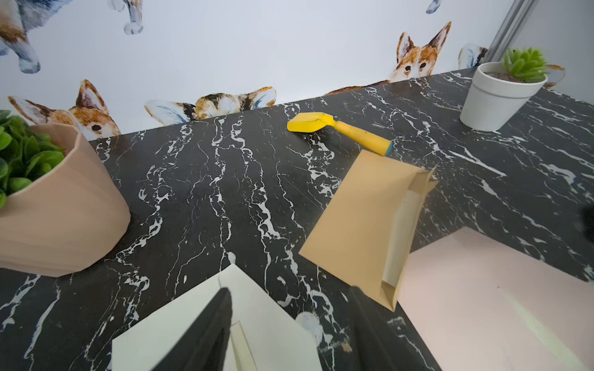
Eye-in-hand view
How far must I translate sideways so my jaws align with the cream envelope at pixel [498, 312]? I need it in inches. right: 7.8 inches
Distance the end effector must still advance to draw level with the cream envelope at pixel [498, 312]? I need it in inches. 2.4 inches
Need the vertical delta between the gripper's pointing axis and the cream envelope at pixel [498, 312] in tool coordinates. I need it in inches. down: 4.2 inches
